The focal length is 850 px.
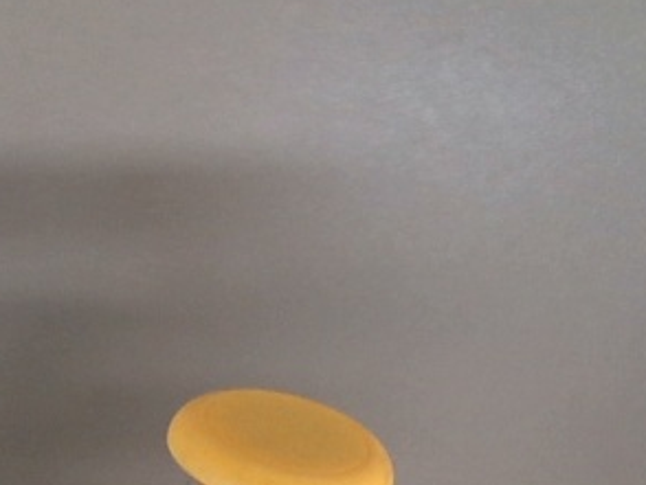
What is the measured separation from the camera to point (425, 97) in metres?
0.335

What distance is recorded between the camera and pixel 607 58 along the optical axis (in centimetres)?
33.7

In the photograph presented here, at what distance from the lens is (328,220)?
338 mm

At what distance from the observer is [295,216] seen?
33.7cm

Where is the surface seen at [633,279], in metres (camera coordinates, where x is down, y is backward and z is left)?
(0.016, -0.348, -0.125)

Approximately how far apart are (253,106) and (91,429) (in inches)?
5.76

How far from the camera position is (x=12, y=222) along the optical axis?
33.1 cm

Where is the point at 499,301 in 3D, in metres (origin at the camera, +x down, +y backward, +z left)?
(0.024, -0.345, -0.071)

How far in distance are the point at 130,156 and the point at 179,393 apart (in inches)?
3.81

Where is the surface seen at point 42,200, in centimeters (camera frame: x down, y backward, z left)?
(-1.6, -33.0, 11.0)

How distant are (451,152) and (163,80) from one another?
0.114 meters

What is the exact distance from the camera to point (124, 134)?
330 millimetres

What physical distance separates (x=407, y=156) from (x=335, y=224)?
38 mm

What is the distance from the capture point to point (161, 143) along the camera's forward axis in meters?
0.331

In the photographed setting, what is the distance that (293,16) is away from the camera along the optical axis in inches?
12.95

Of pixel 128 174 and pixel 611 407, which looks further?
pixel 611 407

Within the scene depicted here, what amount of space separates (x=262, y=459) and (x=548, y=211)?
22.9 cm

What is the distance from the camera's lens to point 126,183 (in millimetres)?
332

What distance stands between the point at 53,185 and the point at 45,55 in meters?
0.049
